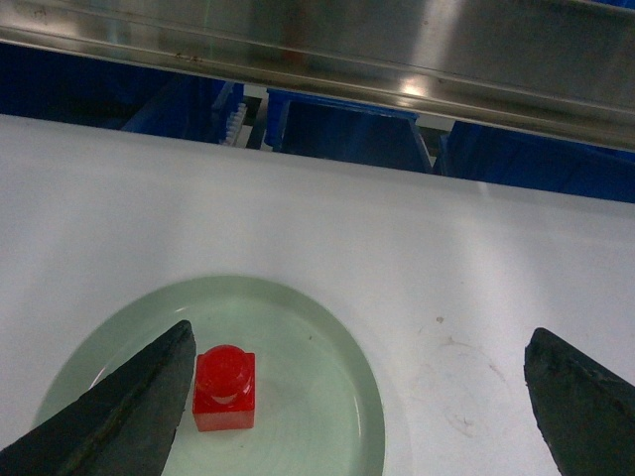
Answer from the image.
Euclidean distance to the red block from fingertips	0.116m
